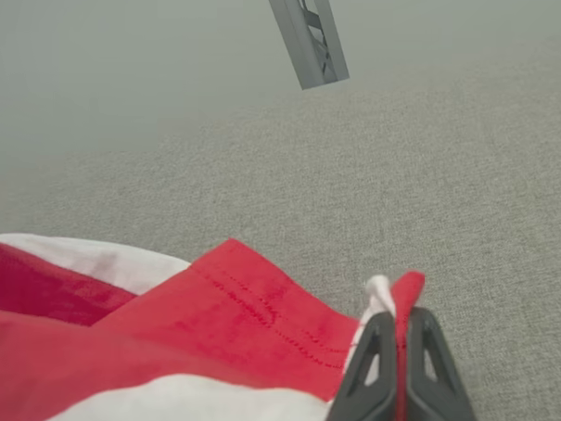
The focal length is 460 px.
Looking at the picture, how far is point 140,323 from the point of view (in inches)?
6.47

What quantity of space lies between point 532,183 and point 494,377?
0.106 m

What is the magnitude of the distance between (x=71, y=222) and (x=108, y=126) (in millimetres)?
471

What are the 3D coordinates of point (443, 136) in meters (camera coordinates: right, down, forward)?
(0.090, -0.042, 0.253)

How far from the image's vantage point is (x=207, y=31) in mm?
667

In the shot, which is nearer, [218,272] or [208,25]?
[218,272]

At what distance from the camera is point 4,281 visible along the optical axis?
189 mm

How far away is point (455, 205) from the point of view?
0.203m

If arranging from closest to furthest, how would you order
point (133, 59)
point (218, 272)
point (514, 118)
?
point (218, 272) < point (514, 118) < point (133, 59)

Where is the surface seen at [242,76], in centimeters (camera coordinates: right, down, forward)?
(-4.7, -18.1, 69.7)

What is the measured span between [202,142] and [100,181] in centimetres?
7.3

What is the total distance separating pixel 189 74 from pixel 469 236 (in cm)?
58.6

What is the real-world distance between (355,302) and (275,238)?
63 millimetres

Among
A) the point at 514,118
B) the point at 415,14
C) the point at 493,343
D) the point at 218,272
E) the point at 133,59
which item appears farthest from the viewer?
the point at 133,59

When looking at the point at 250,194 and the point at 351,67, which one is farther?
the point at 351,67

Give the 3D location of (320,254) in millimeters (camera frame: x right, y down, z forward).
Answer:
(17, 20, 209)

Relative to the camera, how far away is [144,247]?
264 millimetres

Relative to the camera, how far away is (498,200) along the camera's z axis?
196 mm

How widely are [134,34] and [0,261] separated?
0.550 m

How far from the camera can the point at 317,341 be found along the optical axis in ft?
0.517

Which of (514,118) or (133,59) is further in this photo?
(133,59)

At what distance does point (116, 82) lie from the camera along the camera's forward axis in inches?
28.36

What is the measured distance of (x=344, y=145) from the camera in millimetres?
282
